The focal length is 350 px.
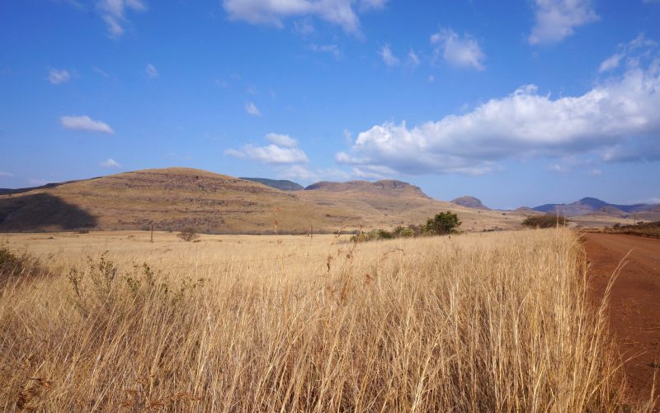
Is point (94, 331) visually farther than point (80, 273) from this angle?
No

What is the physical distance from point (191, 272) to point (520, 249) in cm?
815

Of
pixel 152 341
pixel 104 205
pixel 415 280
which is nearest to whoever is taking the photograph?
pixel 152 341

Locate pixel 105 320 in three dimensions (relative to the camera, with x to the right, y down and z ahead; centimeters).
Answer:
(-270, 136, 420)

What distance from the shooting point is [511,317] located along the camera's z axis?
3.29 meters

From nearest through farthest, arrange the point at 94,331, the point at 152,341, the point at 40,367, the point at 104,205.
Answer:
the point at 40,367 < the point at 152,341 < the point at 94,331 < the point at 104,205

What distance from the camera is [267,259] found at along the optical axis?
11.9 metres

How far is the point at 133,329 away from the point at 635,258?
40.8ft

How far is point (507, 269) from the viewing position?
15.5 feet

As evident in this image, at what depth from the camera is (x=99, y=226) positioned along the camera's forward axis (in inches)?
2603

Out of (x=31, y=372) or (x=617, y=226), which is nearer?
(x=31, y=372)

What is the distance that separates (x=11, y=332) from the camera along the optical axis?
3.95 m

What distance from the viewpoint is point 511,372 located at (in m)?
2.38

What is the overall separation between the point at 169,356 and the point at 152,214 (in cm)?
8238

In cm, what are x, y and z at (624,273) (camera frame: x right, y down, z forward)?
(635, 145, 752)

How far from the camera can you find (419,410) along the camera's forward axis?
7.05ft

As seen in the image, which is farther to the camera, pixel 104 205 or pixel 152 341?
pixel 104 205

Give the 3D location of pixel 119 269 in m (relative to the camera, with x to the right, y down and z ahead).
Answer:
(-3.69, 1.11, 6.12)

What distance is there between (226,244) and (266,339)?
2612 centimetres

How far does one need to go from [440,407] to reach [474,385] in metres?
0.28

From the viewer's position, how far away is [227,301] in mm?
4984

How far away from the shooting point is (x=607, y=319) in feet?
14.2

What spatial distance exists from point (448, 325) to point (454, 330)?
21 cm
